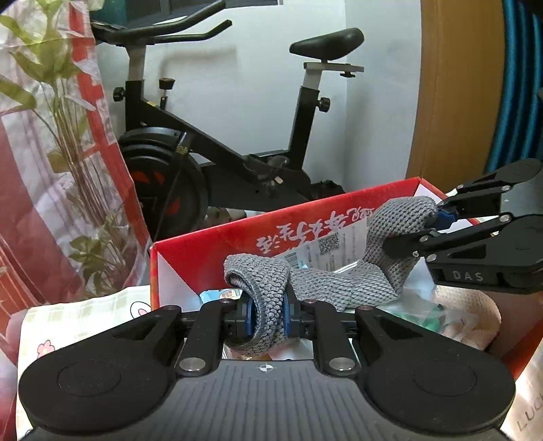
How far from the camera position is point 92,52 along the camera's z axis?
0.445 metres

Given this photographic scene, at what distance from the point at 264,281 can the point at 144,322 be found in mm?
69

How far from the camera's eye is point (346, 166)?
46.85 inches

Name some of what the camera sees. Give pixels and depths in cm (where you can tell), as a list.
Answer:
- red box [217, 237]: 21.9 cm
- grey knit cloth [339, 283]

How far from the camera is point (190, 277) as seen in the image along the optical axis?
9.18 inches

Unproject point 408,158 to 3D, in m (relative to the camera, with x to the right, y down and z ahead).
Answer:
(0.421, -0.212, 0.653)

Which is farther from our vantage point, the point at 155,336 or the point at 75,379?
the point at 155,336

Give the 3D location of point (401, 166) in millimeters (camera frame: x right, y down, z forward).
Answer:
(424, -197, 702)

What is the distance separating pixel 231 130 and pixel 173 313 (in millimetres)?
1075

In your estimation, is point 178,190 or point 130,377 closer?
point 130,377

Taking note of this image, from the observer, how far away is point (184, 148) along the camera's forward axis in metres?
0.793

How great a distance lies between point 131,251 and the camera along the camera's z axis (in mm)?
705

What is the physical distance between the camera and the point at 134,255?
727mm

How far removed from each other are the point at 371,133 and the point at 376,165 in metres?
0.128

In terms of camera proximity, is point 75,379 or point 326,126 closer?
point 75,379

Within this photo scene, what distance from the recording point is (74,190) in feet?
1.523

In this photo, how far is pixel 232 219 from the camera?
121.5 cm

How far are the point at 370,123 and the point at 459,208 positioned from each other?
2.769ft
